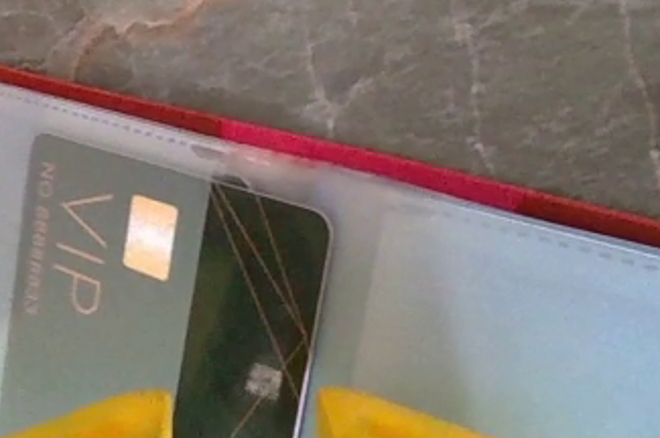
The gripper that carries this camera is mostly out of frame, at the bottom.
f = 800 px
Operator: Figure out the distance from the fingertips to the credit card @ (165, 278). (Unit: cm) No need to be exact.
Robot: 3 cm
